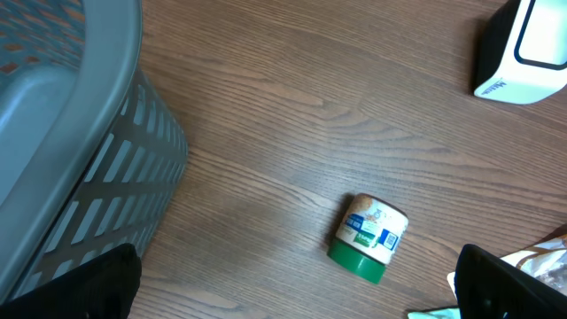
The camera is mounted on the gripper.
**Tell me: the jar at 373,227 or the grey basket at 93,144, which is nearer the camera? Return JSON.**
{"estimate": "grey basket"}

**Quick one: is the jar at 373,227 under 3.9 inches wide? Return JSON.**
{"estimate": true}

**Let me check the distance from the grey basket at 93,144 to the jar at 373,227. Report lengths in inches. Roughly is fine. Return JSON.**
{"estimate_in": 11}

